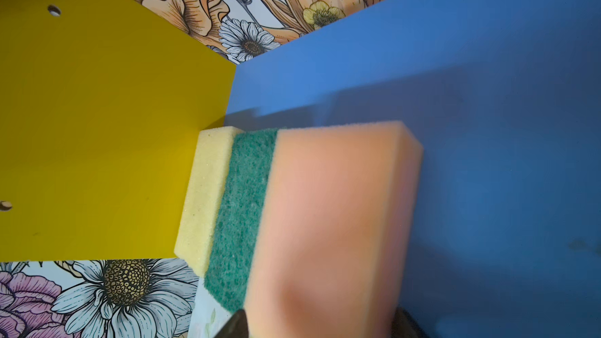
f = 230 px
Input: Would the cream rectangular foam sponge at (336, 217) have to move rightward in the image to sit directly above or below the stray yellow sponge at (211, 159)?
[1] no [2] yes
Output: 1
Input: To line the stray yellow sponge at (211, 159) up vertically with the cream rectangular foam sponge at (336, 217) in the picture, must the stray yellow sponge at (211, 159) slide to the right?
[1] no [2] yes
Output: 2
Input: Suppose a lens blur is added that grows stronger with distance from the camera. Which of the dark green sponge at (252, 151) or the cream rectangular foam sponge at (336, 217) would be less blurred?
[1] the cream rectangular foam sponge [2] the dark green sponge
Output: 1
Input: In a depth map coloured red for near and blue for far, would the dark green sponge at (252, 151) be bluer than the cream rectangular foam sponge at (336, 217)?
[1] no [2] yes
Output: 2
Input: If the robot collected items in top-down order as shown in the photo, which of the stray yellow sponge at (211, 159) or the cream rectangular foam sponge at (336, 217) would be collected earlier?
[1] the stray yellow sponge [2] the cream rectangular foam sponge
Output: 1
